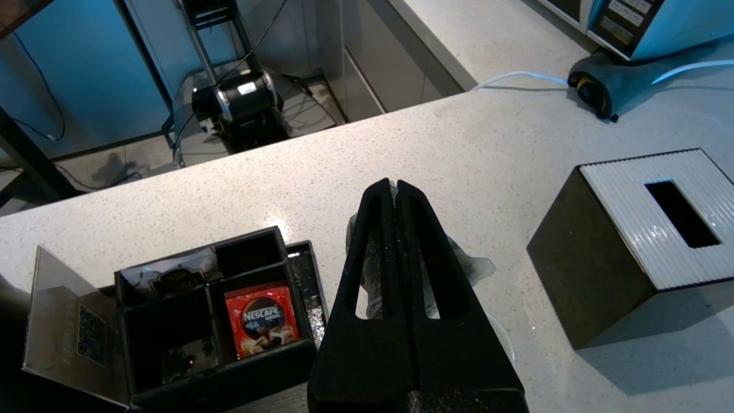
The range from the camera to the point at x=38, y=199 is 1.43 m.
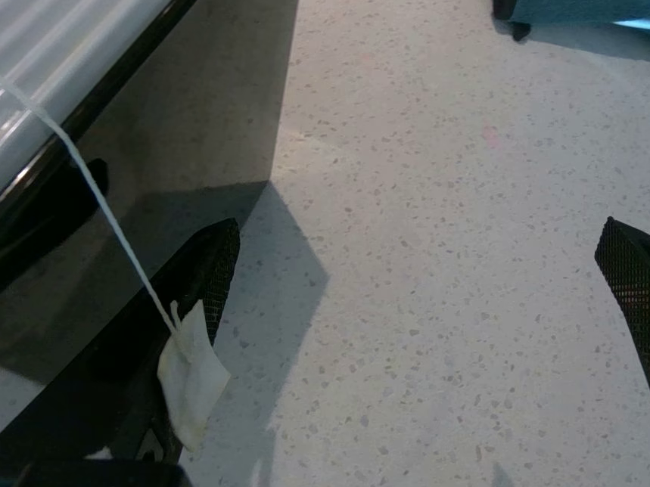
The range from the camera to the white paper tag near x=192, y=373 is 0.09 m.
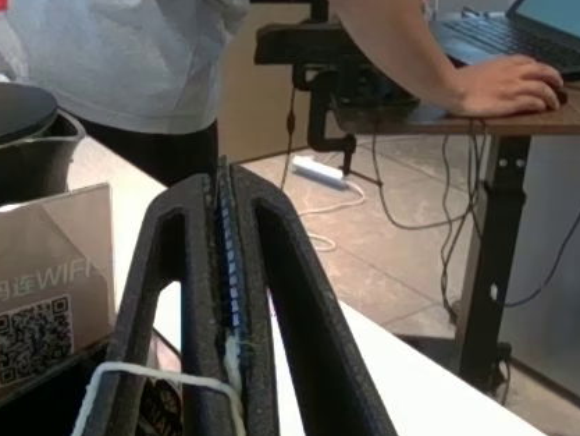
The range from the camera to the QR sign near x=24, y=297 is 0.46 m.
